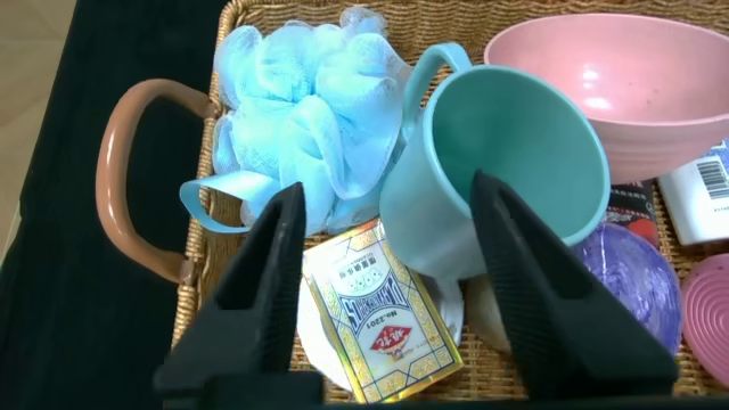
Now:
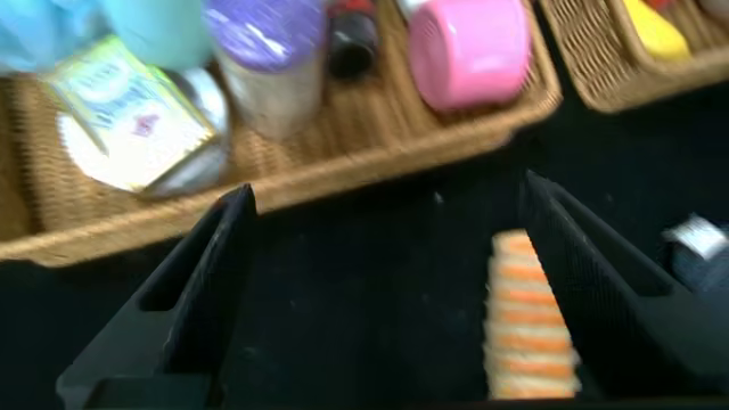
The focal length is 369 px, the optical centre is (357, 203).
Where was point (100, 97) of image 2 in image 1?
[353, 293]
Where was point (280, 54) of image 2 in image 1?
hidden
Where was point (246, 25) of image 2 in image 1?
hidden
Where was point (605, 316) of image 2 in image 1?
on the gripper
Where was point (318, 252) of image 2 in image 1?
out of view
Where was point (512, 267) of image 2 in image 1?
out of view
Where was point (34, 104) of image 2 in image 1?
hidden
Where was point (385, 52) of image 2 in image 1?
hidden
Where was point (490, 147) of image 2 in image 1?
out of view
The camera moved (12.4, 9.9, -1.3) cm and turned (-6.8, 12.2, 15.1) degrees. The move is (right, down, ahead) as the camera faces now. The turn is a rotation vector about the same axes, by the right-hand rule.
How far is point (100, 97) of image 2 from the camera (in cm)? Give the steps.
Same point in image 1: (353, 293)
Lens distortion: small
Corrected for the turn = (353, 293) rotated by (6.8, -12.2, -15.1) degrees = (293, 258)
Shift in x = 293 − 100 = 193 px
Pixels from centre = 293 − 357 = -64 px
Depth = (focal length × move right − pixels from centre × move ahead) / shift = (369 × 12.4 − (-64) × (-1.3)) / 193 = (4575.6 − 83.2) / 193 = 4492.4 / 193 = 23.3 cm
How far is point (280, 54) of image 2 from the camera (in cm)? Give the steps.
Same point in image 1: hidden, so can't triangulate
Estimated depth ≈ 18.7 cm
